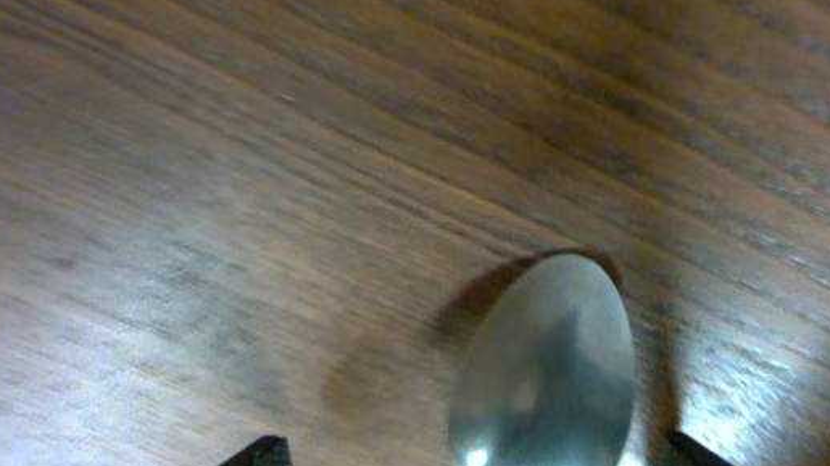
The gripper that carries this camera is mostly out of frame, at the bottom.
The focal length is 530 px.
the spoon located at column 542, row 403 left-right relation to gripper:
right
